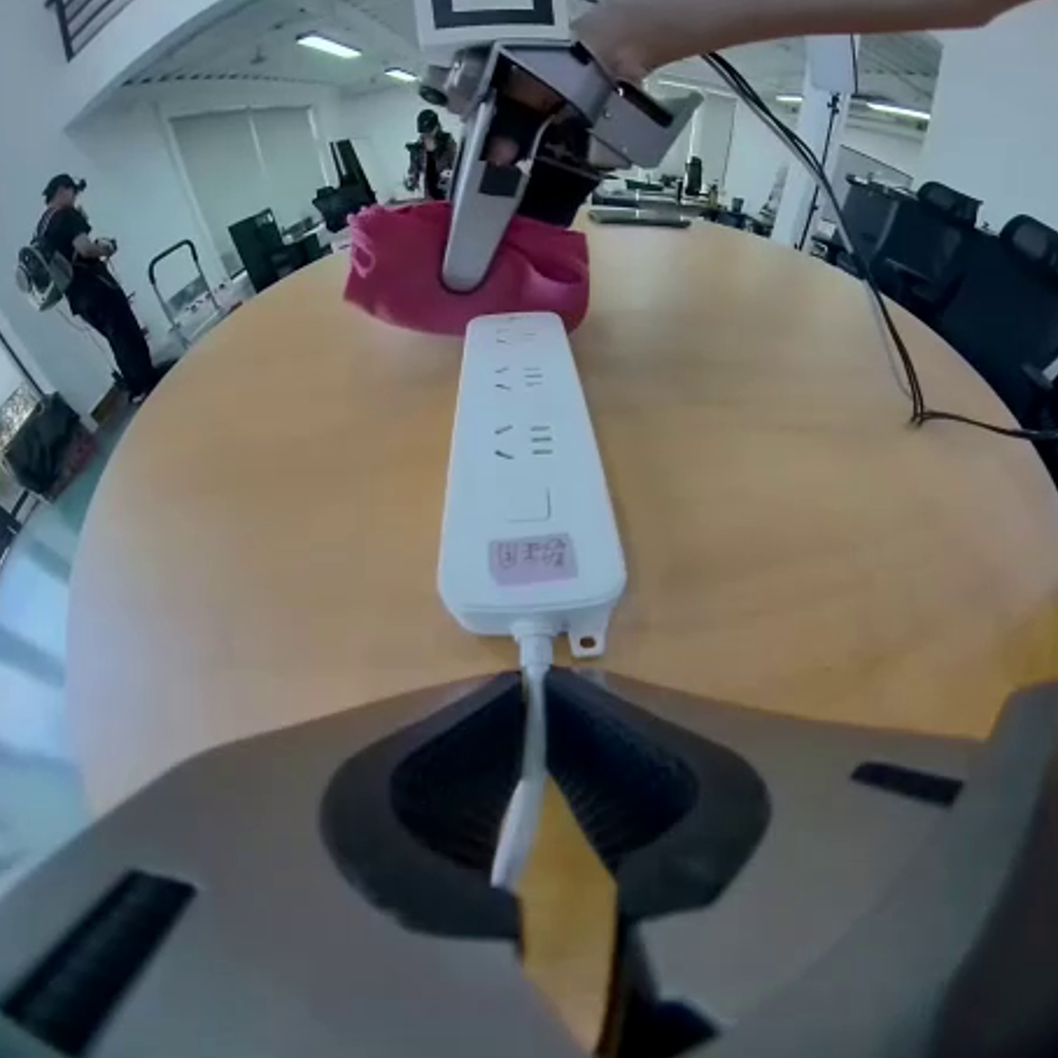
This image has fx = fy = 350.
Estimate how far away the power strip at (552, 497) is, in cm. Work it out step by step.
Physical size ≈ 6.0 cm
Edge pixels: (447, 488), (612, 503)
Size in the image = √((612 − 447)² + (503 − 488)²) = 166 px
Depth = focal length × physical size / size in the image = 350 × 6.0 / 166 = 12.7 cm
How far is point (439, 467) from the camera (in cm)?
17.3
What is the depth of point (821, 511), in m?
0.15
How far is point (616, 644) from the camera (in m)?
0.12
